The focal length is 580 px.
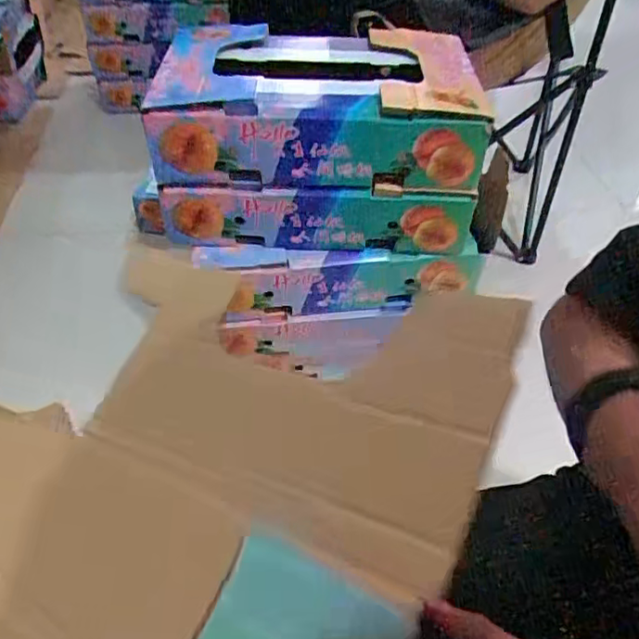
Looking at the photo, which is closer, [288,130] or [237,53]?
[288,130]

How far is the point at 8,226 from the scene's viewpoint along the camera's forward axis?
3.950 ft

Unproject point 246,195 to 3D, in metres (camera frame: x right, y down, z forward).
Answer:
(-0.092, -0.156, 0.726)

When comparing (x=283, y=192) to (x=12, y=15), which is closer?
(x=283, y=192)

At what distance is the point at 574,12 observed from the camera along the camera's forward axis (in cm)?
84.9

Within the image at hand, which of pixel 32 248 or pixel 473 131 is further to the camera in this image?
pixel 32 248

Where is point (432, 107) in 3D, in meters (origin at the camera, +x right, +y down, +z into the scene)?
(0.126, -0.236, 0.643)

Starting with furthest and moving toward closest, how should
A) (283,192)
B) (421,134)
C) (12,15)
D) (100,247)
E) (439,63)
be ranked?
(12,15) → (100,247) → (439,63) → (283,192) → (421,134)

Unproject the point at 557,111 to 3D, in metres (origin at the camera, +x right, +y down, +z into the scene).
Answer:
(0.419, -0.366, 1.020)

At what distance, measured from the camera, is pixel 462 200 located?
0.716 meters

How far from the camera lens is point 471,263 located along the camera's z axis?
0.800m

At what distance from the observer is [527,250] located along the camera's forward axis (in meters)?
1.213

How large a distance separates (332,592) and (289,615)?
0.016m

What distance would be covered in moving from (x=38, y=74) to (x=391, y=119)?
1499 millimetres

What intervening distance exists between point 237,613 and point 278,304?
0.669m

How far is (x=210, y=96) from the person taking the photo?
2.069 feet

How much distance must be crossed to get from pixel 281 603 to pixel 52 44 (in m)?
2.238

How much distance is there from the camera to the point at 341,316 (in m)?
0.842

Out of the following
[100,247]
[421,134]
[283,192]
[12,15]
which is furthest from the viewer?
[12,15]

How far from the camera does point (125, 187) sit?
1.380 m

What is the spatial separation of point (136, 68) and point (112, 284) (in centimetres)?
68.6

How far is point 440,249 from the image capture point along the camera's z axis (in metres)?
0.769

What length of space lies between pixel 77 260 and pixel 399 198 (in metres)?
0.787
